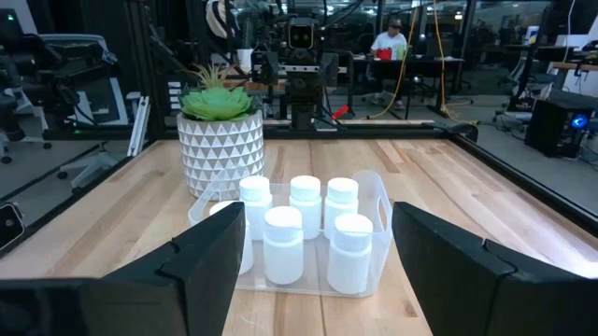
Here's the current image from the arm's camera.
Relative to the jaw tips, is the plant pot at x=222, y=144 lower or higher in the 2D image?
higher
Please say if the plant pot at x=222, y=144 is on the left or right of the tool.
left
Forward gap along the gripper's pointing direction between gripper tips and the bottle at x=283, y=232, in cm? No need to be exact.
13 centimetres
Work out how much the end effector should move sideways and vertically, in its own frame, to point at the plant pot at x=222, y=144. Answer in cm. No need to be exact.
12 centimetres to the left, then 6 centimetres down
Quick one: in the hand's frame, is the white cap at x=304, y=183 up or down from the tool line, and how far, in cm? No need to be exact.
8 centimetres down
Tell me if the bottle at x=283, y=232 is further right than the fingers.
no
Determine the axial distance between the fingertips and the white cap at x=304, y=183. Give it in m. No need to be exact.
0.22 metres
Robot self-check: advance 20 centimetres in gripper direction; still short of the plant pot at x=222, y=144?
yes
